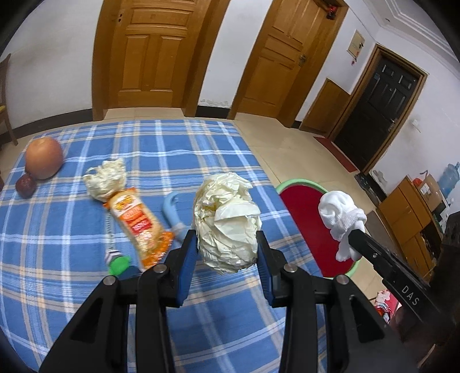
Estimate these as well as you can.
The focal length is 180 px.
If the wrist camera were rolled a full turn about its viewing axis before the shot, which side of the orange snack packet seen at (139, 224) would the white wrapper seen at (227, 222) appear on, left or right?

right

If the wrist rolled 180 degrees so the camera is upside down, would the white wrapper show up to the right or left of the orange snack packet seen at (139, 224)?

left

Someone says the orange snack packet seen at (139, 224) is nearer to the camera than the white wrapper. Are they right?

no

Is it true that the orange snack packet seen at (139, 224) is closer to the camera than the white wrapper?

no

